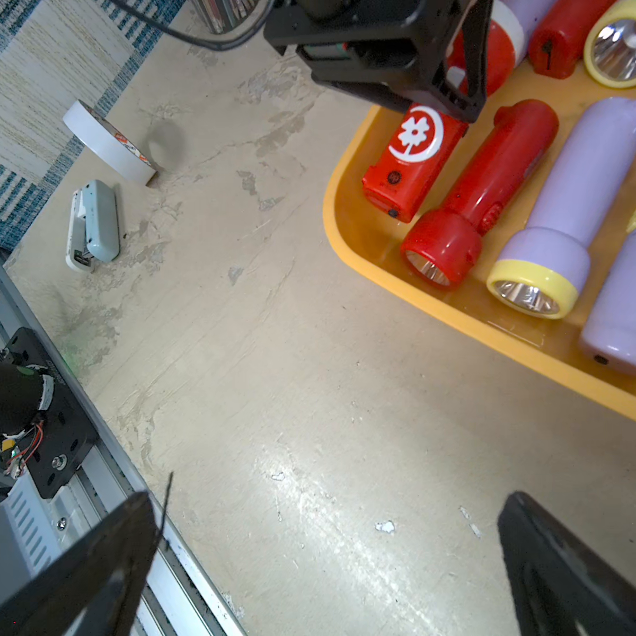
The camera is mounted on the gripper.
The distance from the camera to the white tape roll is three hundred seventy-nine millimetres.
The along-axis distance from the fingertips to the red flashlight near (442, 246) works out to one hundred fifty-five millimetres.
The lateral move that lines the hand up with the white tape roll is two hundred forty-seven millimetres to the left.
